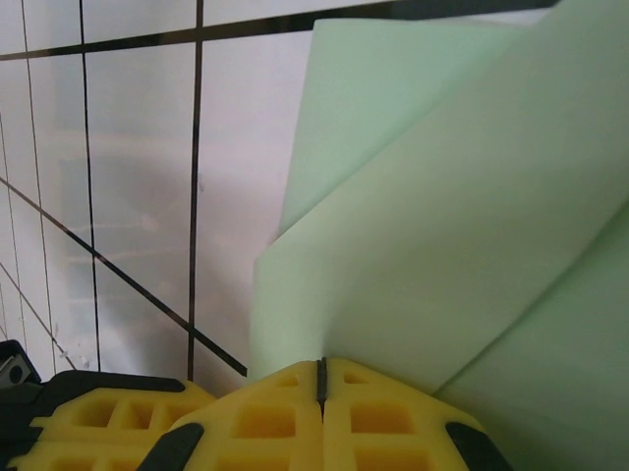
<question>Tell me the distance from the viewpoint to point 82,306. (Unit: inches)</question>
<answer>9.2 inches</answer>
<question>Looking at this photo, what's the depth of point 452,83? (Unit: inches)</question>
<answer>2.7 inches</answer>
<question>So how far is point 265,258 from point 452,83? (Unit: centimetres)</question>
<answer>6.5 centimetres</answer>
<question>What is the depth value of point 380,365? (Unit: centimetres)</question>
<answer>8.7 centimetres</answer>
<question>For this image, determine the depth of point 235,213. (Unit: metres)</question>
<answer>0.116 metres</answer>
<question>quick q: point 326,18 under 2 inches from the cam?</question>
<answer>No</answer>
